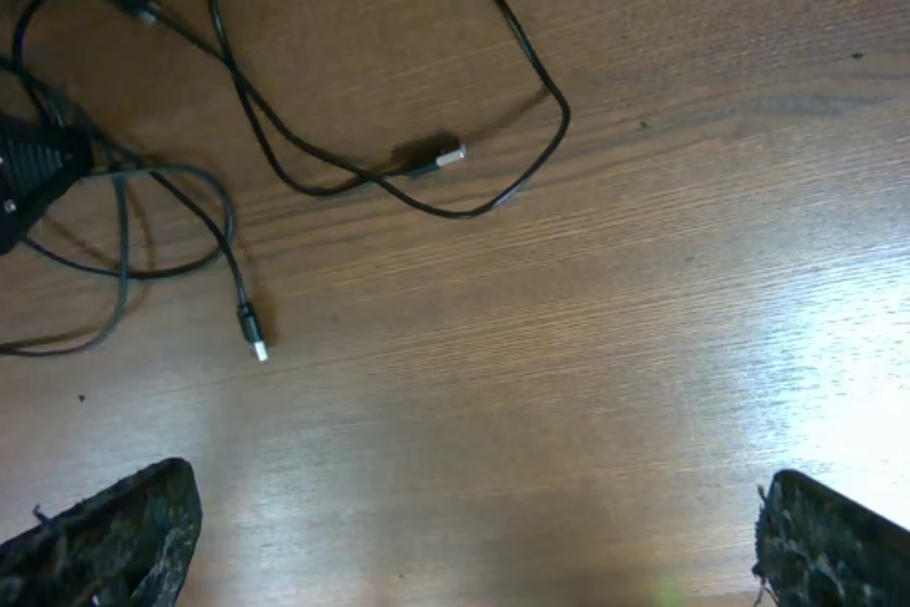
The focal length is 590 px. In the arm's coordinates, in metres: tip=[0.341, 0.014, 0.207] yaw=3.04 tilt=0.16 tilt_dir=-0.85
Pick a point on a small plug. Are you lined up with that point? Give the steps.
Small plug: at (251, 328)
Where the gripper would land: (537, 215)
Offset right in the image ≈ -0.163 m
Offset up in the image ≈ -0.072 m
Image right, in the arm's axes = (cos(yaw), sin(yaw)) = (cos(3.04), sin(3.04)) = (-0.995, 0.101)
Image up, in the arm's axes = (-sin(yaw), cos(yaw)) = (-0.101, -0.995)
Move = offset right × image right + offset up × image up = -0.163 × (-0.995, 0.101) + (-0.072) × (-0.101, -0.995) = (0.169, 0.055) m
Goal = tip + move = (0.341, 0.014) + (0.169, 0.055) = (0.510, 0.069) m
Length of the move = √(0.169² + 0.055²) = 0.178 m
Lined up (within 0.02 m)? 0.178 ≥ 0.02, so no
